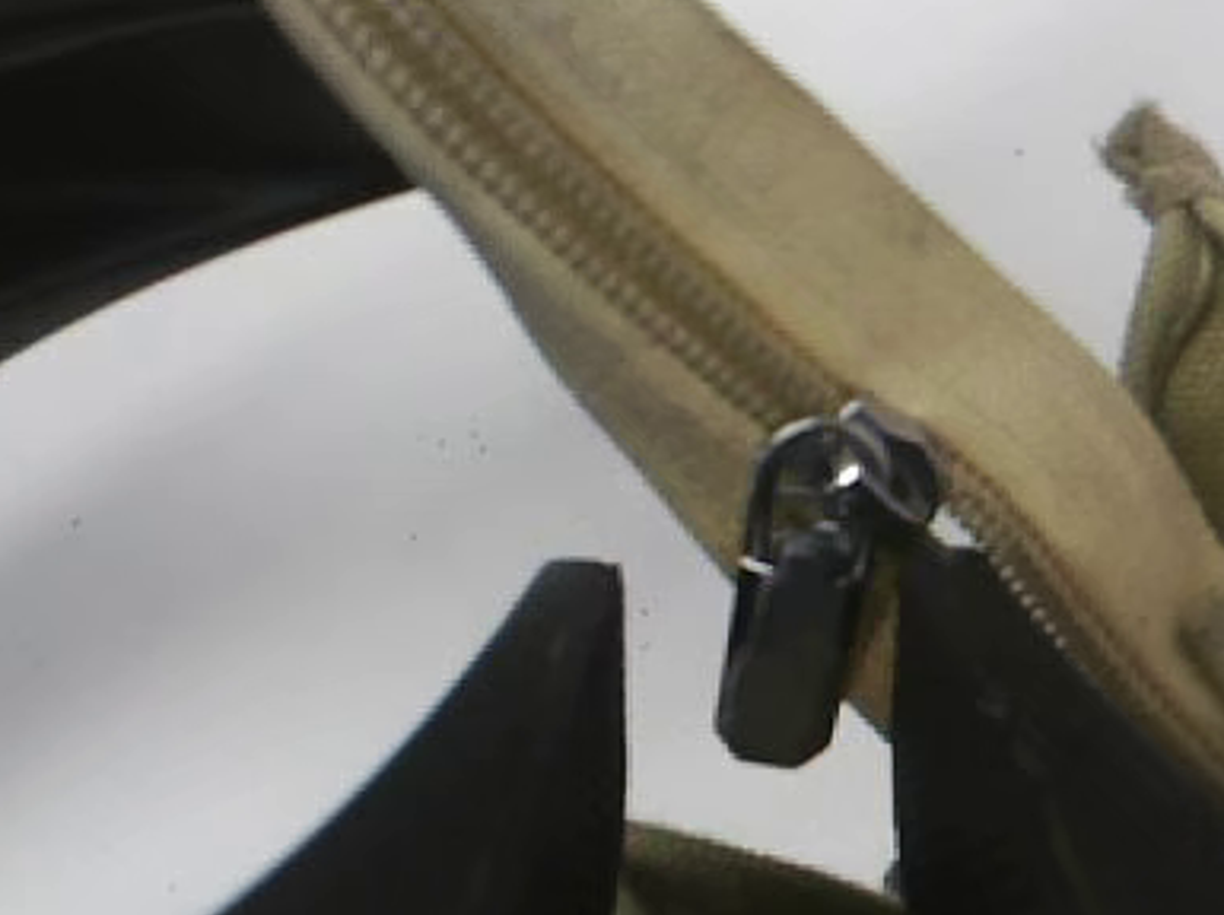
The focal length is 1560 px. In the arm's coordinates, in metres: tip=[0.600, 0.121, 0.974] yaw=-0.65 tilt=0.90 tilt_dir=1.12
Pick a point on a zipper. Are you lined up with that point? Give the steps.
Zipper: pixel (554, 223)
Spot straight below the gripper: (765, 682)
Error right in the image ≈ -0.007 m
Error up in the image ≈ 0.022 m
Image right, in the arm's axes = (cos(yaw), sin(yaw)) = (cos(-0.65), sin(-0.65)) = (0.796, -0.605)
Image up, in the arm's axes = (-sin(yaw), cos(yaw)) = (0.605, 0.796)
Move = error right × image right + error up × image up = -0.007 × (0.796, -0.605) + 0.022 × (0.605, 0.796) = (0.008, 0.022) m
Target = tip + move = (0.600, 0.121) + (0.008, 0.022) = (0.608, 0.143) m
Length of the move = √(0.008² + 0.022²) = 0.023 m
Lined up (within 0.02 m)? 0.023 ≥ 0.02, so no
